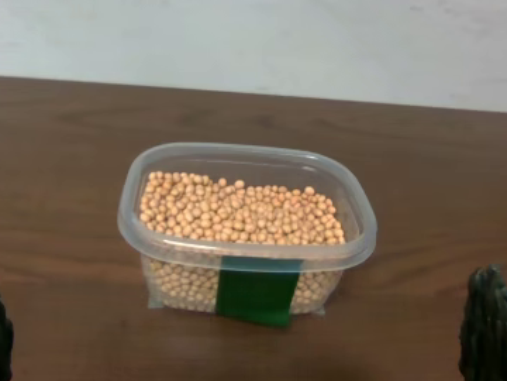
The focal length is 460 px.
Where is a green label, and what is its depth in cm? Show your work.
Location: (255, 295)
Edges: (218, 285), (293, 294)
Apparent size = √((293 - 218)² + (294 - 285)²) = 76 px
Physical size ≈ 4.6 cm
Depth = focal length · physical size / apparent size = 460 · 4.6 / 76 = 27.8 cm
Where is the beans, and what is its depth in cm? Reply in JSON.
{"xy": [241, 208], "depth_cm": 31.9}
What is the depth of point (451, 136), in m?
0.57
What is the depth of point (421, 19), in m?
0.59
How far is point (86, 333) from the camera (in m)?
0.28
